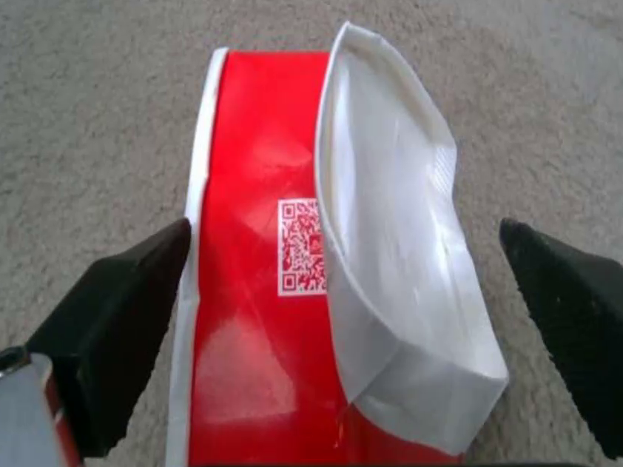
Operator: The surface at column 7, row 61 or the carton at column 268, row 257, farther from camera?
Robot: the surface at column 7, row 61
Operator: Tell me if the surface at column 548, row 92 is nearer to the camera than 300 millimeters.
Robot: yes
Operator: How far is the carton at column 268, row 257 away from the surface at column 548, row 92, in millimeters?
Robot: 174 millimeters
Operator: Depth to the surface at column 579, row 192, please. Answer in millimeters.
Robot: 171 millimeters
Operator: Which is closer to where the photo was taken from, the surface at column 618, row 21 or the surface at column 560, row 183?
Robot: the surface at column 560, row 183
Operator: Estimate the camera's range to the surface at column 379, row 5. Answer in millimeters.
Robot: 208 millimeters
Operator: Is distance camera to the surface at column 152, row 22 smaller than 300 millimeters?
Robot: yes
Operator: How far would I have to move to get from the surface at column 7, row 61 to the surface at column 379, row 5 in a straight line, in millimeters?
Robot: 192 millimeters
